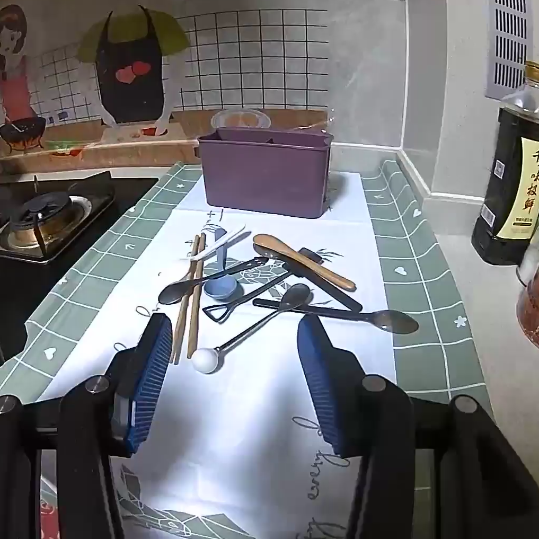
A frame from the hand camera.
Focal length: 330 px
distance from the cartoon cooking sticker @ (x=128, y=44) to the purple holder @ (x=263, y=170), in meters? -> 0.415 meters
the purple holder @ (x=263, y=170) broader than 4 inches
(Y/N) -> Y
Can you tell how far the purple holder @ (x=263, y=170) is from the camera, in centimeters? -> 44.6 centimeters
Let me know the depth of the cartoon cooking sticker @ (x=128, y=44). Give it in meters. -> 0.559 meters
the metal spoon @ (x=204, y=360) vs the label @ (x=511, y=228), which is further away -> The label
